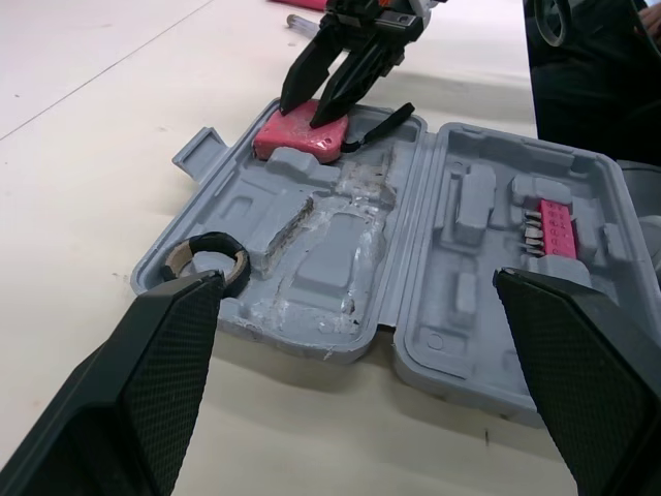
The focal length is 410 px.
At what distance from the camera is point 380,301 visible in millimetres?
189

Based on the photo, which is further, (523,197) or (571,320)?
(523,197)

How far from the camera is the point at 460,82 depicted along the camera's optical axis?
1.220 ft

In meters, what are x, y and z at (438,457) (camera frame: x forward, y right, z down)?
(0.153, 0.041, 0.078)

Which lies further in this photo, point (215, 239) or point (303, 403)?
point (215, 239)

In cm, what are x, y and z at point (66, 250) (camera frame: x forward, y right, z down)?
(22.9, -14.8, 0.0)

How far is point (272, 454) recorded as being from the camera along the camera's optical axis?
6.07 inches

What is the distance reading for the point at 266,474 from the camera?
15.0 centimetres

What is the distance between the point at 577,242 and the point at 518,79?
0.231 meters

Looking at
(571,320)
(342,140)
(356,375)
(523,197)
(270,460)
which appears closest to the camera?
(571,320)

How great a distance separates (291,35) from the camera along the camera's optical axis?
1.470 feet

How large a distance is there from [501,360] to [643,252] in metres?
0.105

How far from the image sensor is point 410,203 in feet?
0.771

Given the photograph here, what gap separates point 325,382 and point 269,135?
16.8 cm

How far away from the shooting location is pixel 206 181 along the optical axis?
0.234 m

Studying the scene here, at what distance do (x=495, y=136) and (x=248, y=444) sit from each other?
0.240 metres

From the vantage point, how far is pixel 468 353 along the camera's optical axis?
0.174 m

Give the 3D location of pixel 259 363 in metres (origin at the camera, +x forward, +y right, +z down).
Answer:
(0.179, -0.031, 0.049)

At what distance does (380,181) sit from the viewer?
0.847 ft

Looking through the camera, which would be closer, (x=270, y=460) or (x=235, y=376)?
(x=270, y=460)

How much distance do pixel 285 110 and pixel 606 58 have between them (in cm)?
91.0

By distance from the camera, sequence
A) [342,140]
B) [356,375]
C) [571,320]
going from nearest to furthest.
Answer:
[571,320], [356,375], [342,140]

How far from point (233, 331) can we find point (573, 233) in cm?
18.9
